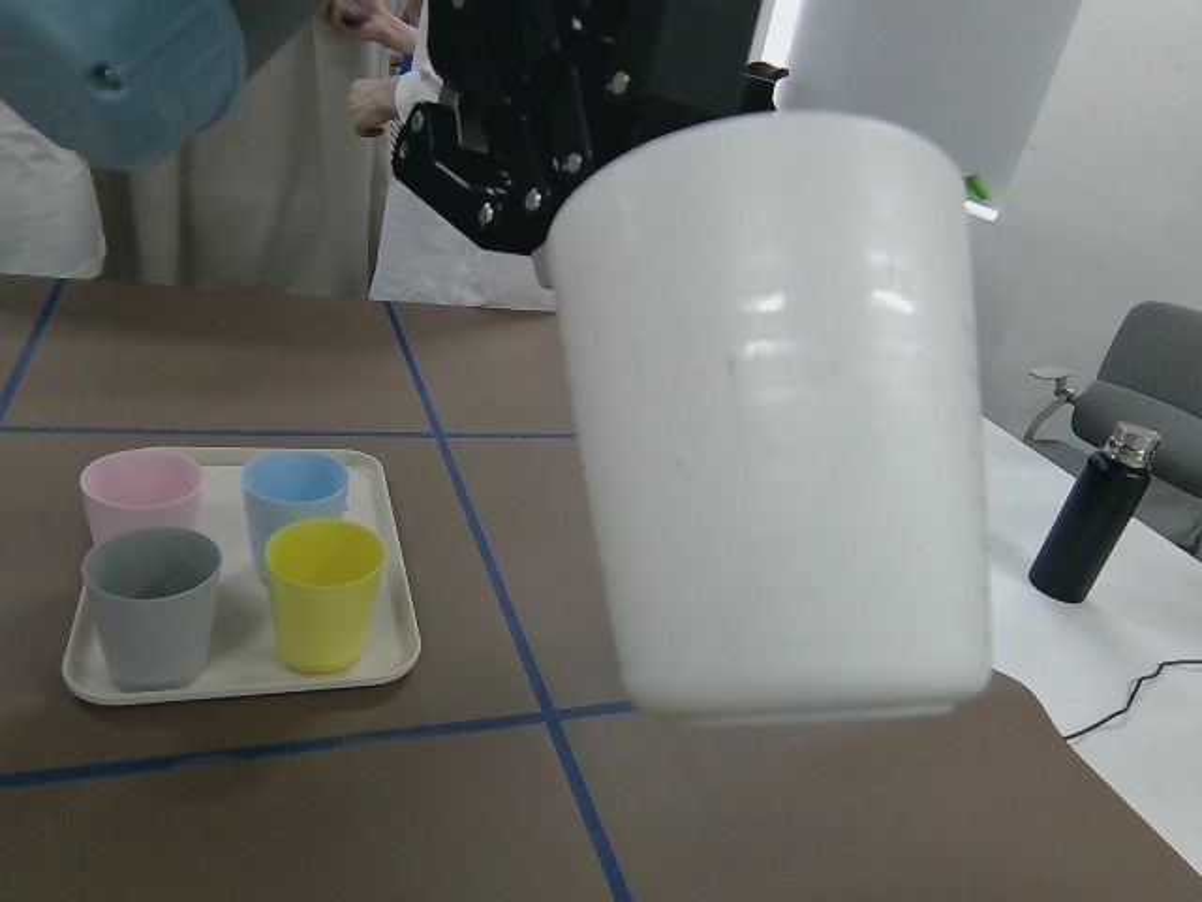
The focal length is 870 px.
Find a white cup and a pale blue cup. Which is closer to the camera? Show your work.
White cup: at (761, 277), depth ~ 13.3 cm
Pale blue cup: at (290, 487), depth ~ 66.3 cm
Compare the depths: 13.3 < 66.3
Answer: white cup
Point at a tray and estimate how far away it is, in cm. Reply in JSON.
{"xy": [245, 666], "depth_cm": 57.9}
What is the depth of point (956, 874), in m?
0.543
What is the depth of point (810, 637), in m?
0.130
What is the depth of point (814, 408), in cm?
13.1
